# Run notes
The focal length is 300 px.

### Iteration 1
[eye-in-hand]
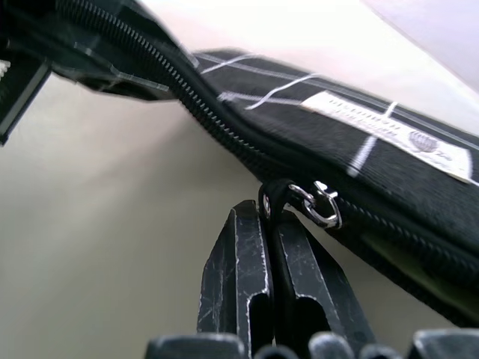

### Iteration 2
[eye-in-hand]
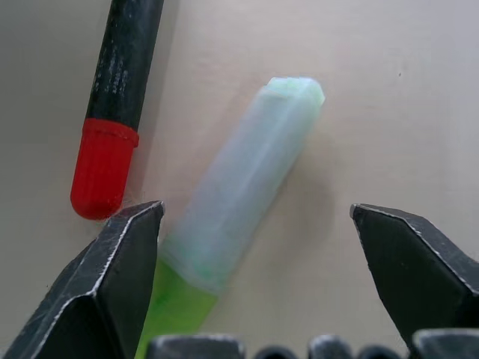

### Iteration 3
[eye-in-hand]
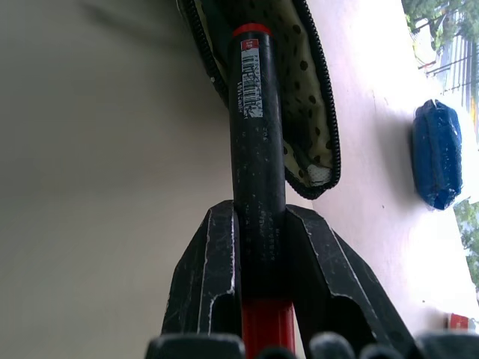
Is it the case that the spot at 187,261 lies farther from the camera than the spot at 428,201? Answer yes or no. no
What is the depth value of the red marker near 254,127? about 3.8in
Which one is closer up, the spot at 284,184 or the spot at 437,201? the spot at 284,184
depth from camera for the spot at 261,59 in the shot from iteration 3 about 4.1in
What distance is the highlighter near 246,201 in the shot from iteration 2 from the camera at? about 4.1in
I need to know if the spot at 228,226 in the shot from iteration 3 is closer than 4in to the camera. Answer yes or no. yes
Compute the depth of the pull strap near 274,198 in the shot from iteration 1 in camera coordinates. about 3.2in
